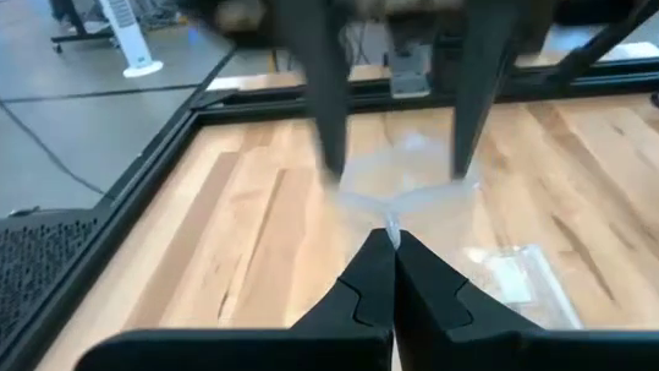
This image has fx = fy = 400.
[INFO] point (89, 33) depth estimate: 3.83 metres.
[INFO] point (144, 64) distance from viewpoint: 3.37 metres.
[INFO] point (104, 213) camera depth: 0.43 metres.
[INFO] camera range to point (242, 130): 0.58 metres.
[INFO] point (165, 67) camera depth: 3.32 metres.
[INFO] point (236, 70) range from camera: 3.11 metres.
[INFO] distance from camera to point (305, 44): 0.16 metres.
